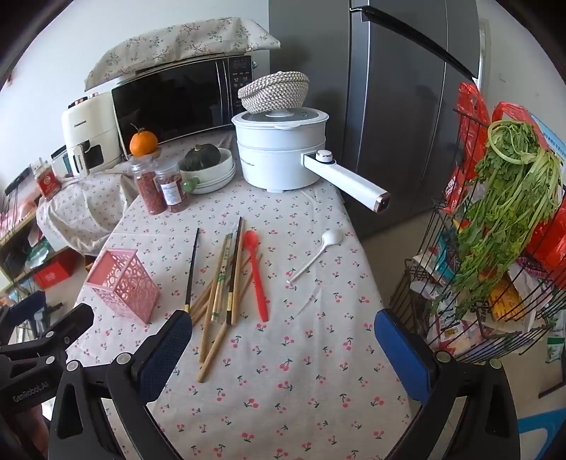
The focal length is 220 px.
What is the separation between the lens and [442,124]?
1.893ft

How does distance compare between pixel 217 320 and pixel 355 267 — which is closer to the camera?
pixel 217 320

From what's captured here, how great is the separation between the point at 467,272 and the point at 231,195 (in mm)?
508

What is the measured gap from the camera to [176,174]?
43.2 cm

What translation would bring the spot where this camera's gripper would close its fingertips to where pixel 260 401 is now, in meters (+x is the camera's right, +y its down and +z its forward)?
(-0.029, 0.142, 0.080)

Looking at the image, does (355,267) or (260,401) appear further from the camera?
(355,267)

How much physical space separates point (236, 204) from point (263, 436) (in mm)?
455

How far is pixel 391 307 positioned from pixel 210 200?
1.895ft

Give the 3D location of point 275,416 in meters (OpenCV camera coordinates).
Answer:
(-0.010, 0.191, 0.195)

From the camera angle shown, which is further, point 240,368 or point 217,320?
point 217,320

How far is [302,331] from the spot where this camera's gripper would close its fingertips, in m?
0.170

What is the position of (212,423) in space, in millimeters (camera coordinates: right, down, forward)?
(-85, 205, 186)

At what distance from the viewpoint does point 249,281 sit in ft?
1.124

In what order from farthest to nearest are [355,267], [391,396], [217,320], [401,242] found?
[401,242], [355,267], [217,320], [391,396]

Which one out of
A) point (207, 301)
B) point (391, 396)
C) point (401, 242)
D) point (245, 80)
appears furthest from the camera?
point (401, 242)

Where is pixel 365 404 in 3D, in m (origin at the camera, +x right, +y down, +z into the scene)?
(0.096, 0.184, 0.197)

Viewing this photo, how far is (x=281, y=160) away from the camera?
1.469 ft

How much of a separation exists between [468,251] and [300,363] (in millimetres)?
242

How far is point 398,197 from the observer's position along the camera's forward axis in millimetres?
743

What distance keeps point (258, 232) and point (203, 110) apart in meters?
0.460

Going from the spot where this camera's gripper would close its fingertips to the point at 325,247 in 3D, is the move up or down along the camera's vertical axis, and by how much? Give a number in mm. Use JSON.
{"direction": "up", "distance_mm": 39}

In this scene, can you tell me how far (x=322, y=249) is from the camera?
0.385m

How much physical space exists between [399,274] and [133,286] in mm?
787

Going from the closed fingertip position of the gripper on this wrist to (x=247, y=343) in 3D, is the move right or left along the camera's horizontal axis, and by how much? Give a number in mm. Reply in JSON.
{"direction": "left", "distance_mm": 51}

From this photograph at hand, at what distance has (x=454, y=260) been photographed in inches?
11.39

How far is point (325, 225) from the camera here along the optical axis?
43.6cm

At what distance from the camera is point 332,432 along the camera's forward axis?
0.176 metres
